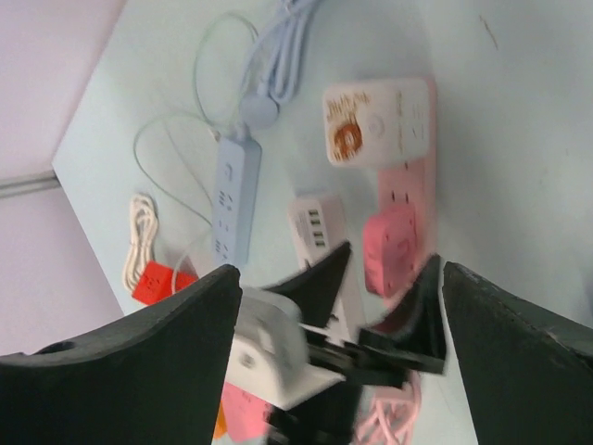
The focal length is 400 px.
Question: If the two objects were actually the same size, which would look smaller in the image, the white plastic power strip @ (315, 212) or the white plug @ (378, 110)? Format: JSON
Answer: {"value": "the white plastic power strip"}

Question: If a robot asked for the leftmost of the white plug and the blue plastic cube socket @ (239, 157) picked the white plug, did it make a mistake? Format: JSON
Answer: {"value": "yes"}

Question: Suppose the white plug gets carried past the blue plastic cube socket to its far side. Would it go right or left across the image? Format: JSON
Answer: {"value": "left"}

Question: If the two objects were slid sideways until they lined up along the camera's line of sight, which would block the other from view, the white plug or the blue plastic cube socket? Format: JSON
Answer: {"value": "the white plug"}

